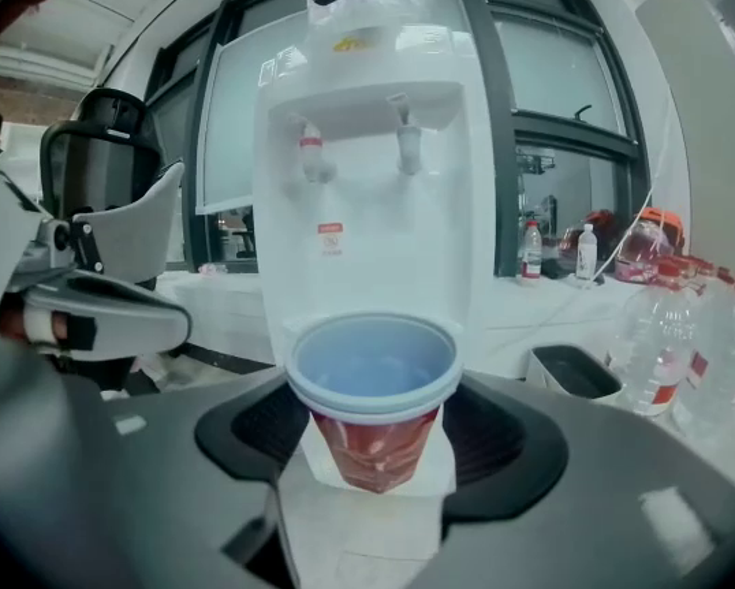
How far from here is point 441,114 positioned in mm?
180

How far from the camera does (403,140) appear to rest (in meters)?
0.169

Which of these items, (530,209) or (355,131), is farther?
(530,209)

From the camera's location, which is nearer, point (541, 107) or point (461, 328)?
point (461, 328)

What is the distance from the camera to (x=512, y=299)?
0.554 metres

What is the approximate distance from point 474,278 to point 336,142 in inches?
9.49

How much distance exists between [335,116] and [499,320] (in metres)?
0.602

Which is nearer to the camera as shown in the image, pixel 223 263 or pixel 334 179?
pixel 334 179

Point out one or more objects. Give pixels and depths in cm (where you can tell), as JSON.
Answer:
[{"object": "white dispenser", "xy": [369, 182], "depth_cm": 23.3}, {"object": "paler tap", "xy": [409, 141], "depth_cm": 16.8}, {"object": "cup", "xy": [373, 396]}, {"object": "red tap", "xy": [312, 152], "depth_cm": 18.9}]

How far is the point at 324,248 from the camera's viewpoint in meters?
0.267

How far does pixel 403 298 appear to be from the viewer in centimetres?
26.4

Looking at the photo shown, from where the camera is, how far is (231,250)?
3.847ft

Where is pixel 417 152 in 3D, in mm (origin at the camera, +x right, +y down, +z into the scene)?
(50, -141, 174)

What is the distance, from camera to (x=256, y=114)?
0.197 metres

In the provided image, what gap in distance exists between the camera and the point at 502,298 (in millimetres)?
575

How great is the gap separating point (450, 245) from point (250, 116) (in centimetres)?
127.9

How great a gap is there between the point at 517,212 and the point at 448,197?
69.3 centimetres

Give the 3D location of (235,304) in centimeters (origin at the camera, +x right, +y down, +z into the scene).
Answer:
(-49.4, 4.6, 70.9)
